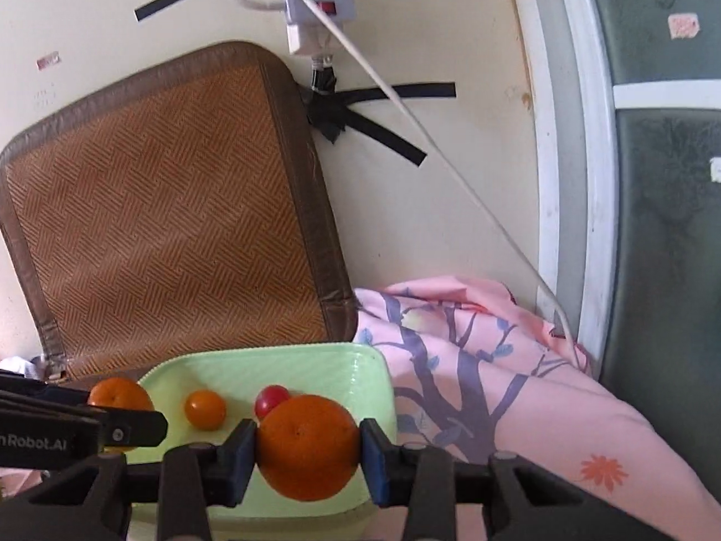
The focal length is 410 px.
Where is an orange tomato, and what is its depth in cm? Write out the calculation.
Pixel: (205, 406)
Edges: (184, 410), (226, 410)
Size in pixels = 226 − 184 = 42 px
Actual size ≈ 3.1 cm
Distance = focal length × actual size / size in pixels = 410 × 3.1 / 42 = 30.3 cm
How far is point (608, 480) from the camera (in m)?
0.179
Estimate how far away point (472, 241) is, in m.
0.434
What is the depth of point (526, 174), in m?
0.405
